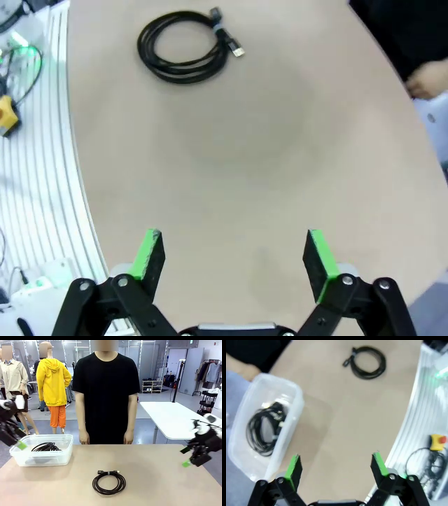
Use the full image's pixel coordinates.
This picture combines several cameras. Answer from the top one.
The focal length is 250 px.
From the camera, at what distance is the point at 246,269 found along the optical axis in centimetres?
32.2

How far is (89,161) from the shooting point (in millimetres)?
344

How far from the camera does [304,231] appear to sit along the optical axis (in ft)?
1.097

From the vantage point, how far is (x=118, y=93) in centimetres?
36.8

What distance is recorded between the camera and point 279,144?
0.358 metres

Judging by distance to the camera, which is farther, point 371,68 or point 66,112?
point 66,112

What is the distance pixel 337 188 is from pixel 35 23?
91.3cm

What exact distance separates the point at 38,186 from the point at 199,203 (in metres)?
0.420

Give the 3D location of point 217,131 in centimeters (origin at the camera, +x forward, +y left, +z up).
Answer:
(36.0, 1.0, 6.1)

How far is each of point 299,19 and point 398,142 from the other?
29.5cm

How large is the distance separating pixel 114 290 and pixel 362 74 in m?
0.484

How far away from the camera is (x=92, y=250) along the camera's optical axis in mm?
453

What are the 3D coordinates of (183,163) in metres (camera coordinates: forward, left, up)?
(0.348, 0.057, 0.016)

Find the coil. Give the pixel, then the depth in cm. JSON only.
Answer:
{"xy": [182, 51], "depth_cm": 38.7}

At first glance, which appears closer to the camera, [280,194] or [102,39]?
[280,194]

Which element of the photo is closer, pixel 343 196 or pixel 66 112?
pixel 343 196

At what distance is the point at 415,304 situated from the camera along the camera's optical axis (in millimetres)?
320

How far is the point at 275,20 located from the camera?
40.9 cm
